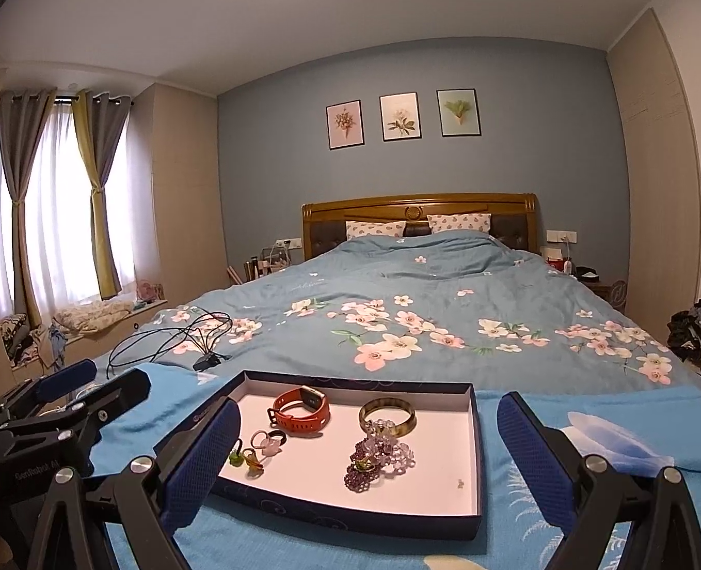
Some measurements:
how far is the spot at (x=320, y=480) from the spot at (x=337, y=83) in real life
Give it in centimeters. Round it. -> 276 centimeters.
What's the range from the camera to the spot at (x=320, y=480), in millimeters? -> 241 millimeters.
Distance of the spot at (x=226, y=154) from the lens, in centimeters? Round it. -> 276 centimeters.
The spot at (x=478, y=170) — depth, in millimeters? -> 2080 millimeters.
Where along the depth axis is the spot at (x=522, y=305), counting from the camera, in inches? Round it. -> 37 inches.
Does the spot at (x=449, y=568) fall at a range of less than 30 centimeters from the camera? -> Yes.
